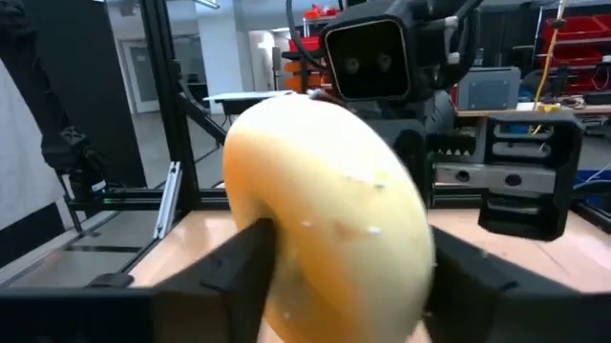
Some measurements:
Query: What's the camera-distance offset of the point at (518,175) beyond the point at (261,250)? In inches, please.
Result: 2.4 inches behind.
Query: From the camera's point of view, is the point at (79,49) more than 220 inches away?
Result: No
Query: what is distance of the point at (343,235) to the camera
In inches, please.
Result: Roughly 2.8 inches from the viewpoint.
Query: So how far away from us is the point at (547,231) in this picture? In inches, please.
Result: Looks like 5.5 inches.
